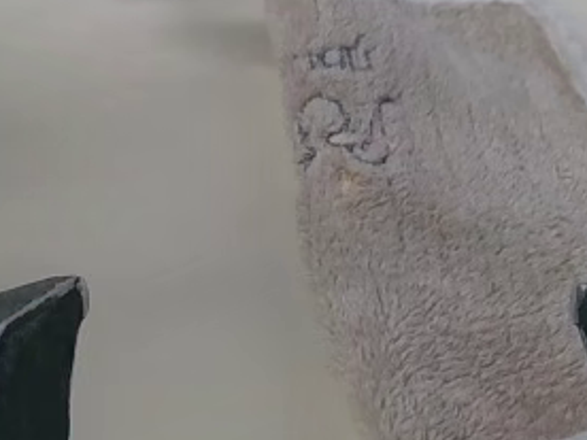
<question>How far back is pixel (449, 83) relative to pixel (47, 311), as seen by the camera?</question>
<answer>189 mm</answer>
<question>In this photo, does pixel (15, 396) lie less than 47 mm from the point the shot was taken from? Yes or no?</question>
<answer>No</answer>
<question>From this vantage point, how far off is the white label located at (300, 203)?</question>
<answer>White label not visible</answer>
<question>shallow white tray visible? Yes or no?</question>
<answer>No</answer>
